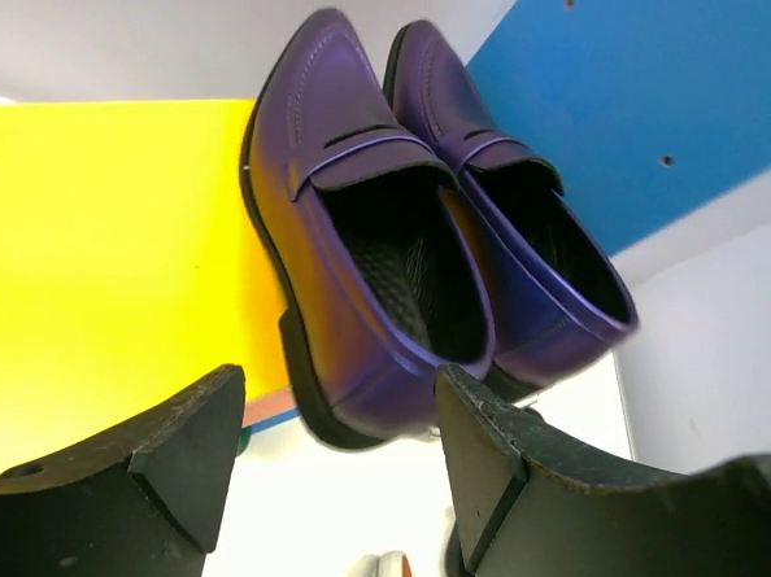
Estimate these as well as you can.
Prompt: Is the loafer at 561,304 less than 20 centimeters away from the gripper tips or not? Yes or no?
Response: yes

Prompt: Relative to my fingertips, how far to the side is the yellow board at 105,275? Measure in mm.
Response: Around 127 millimeters to the left.

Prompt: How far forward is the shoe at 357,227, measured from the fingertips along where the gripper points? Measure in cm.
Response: Roughly 13.2 centimeters ahead of the tips.

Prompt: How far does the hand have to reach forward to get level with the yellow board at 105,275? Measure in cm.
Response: Around 10.4 centimeters to go.

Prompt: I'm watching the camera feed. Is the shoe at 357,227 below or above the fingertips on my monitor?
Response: In the shot, the shoe at 357,227 is above the fingertips.

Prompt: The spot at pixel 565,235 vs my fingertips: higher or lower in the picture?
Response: In the picture, the spot at pixel 565,235 appears higher than the fingertips.

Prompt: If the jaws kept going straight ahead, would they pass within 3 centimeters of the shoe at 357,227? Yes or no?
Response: no

